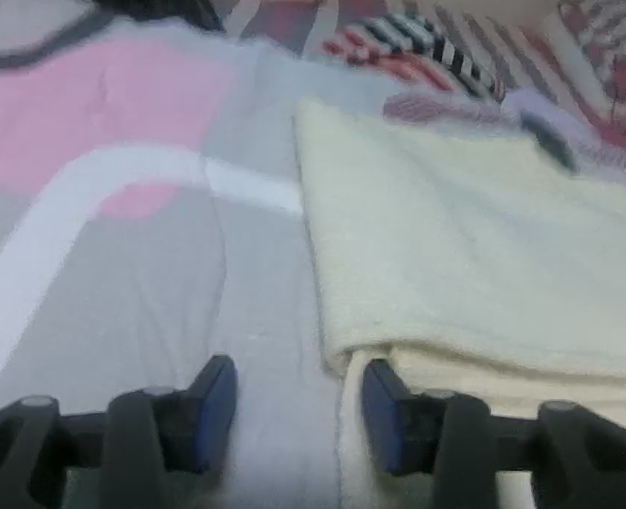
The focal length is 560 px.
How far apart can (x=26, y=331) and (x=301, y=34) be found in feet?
3.856

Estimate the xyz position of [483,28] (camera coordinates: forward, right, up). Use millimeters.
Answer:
(1564, 533, 699)

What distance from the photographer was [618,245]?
26.4 centimetres

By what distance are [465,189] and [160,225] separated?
0.498 feet

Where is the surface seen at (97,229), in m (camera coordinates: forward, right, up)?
(0.194, -0.080, 0.009)

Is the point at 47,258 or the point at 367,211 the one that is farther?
the point at 367,211

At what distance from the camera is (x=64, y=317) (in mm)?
161

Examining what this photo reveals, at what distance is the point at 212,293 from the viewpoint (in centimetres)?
18.3

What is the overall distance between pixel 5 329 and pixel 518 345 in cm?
17.4

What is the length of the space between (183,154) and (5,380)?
13.5 cm

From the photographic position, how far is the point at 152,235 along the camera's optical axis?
0.198 metres

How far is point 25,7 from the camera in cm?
33.2

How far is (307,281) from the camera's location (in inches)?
7.70

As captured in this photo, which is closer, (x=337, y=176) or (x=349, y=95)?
(x=337, y=176)

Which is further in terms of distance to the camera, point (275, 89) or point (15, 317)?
point (275, 89)

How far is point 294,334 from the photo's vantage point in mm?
177

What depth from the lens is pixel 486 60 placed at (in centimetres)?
132.3

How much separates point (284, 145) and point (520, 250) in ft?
0.399

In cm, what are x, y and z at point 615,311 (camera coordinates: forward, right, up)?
(22.0, 13.5, -2.6)

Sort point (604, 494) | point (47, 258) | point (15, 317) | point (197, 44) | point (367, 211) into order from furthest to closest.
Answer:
1. point (197, 44)
2. point (367, 211)
3. point (47, 258)
4. point (15, 317)
5. point (604, 494)

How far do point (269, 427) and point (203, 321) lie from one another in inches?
1.66

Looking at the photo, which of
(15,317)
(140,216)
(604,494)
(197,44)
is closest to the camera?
(604,494)

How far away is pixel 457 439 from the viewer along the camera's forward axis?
0.289 feet
